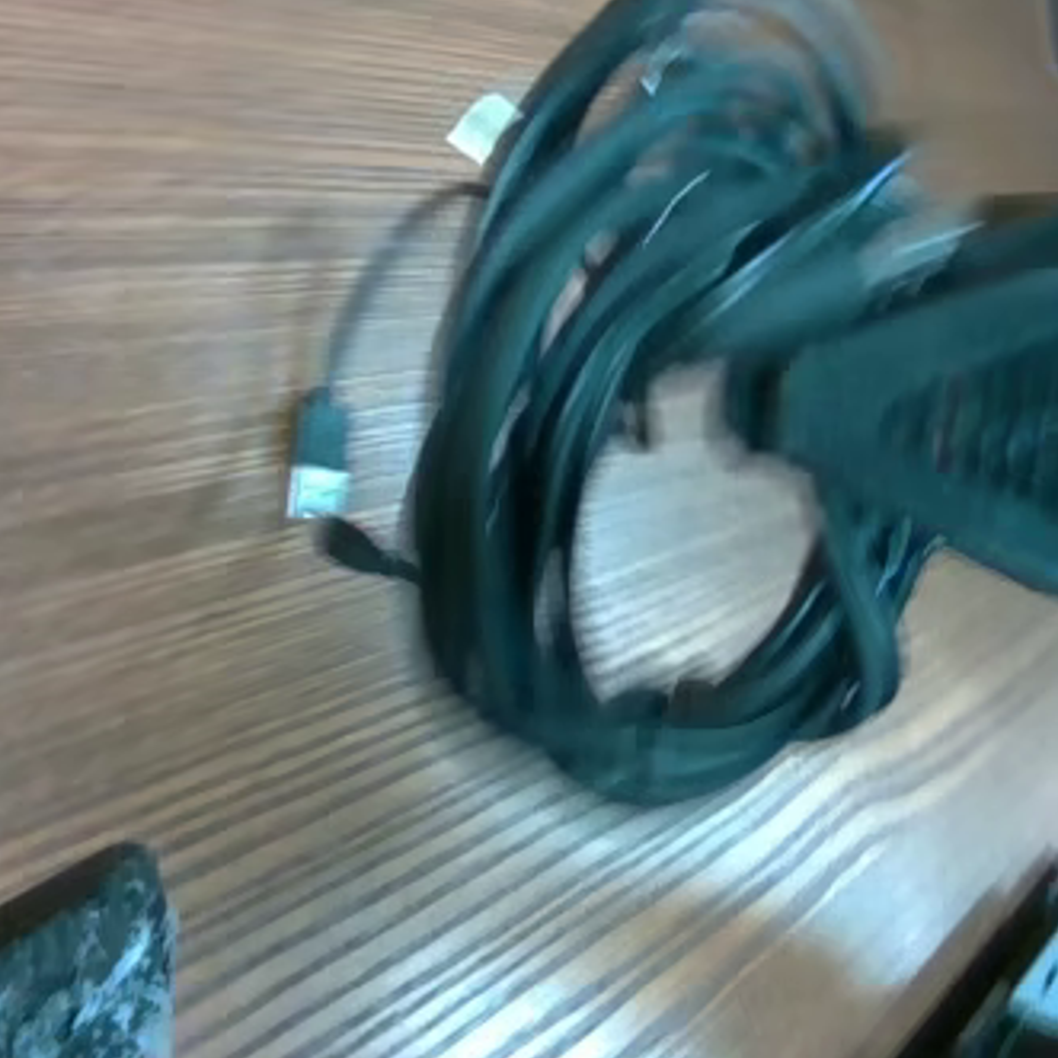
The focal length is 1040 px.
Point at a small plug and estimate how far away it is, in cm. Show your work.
Position in the image: (321, 471)
Endpoints: (318, 391), (318, 516)
Size in pixels = 516 - 391 = 125 px
Physical size ≈ 3.1 cm
Depth = focal length × physical size / size in pixels = 1040 × 3.1 / 125 = 25.8 cm
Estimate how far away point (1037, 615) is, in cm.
54.6
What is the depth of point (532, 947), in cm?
29.2
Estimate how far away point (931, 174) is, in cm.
50.4
